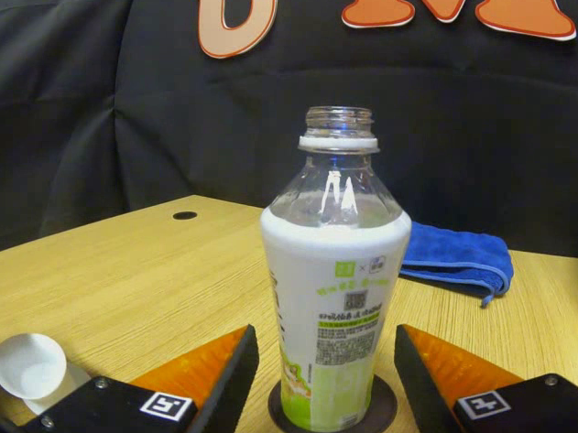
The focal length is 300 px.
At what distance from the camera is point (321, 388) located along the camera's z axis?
0.391ft

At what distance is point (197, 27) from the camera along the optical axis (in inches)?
21.85

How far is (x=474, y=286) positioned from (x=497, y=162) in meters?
0.20

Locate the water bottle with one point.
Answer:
(334, 300)

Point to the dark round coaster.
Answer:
[375, 424]

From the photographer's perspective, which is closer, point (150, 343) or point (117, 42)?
point (150, 343)

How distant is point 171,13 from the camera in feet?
1.95

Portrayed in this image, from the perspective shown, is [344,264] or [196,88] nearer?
[344,264]

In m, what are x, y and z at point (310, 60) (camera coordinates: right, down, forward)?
(0.030, -0.295, 0.425)

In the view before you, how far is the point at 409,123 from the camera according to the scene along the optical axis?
0.38 meters

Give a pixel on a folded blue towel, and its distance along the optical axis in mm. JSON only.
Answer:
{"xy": [458, 259], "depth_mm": 320}

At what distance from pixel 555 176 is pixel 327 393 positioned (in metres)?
0.41

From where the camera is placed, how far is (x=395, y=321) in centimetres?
26.8

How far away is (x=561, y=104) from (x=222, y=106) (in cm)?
62.4

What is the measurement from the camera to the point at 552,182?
27.7 centimetres

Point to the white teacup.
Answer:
(29, 366)

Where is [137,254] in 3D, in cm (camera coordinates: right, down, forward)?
(-25.8, 7.3, 44.7)

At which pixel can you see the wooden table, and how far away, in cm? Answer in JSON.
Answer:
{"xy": [138, 282], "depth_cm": 36.1}

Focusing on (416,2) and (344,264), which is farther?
(416,2)

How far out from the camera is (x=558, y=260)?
315 millimetres

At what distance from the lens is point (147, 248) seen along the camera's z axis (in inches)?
18.47

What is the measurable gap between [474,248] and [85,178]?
3.370 feet
